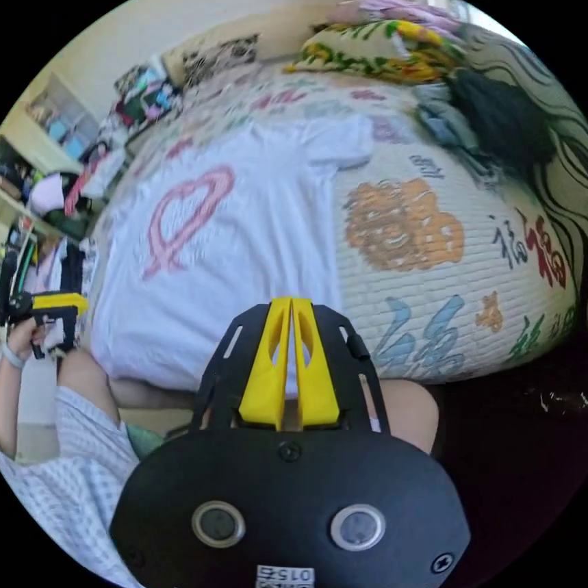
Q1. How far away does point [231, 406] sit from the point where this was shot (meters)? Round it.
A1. I'd estimate 0.06 m.

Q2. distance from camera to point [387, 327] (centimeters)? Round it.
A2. The depth is 23 cm.

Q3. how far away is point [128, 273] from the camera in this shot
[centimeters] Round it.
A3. It's roughly 40 cm from the lens.

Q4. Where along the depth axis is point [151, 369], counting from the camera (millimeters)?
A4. It's roughly 321 mm from the lens.

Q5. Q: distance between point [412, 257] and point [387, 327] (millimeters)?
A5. Somewhere around 112 mm.

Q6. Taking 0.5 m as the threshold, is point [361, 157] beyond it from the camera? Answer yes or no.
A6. No

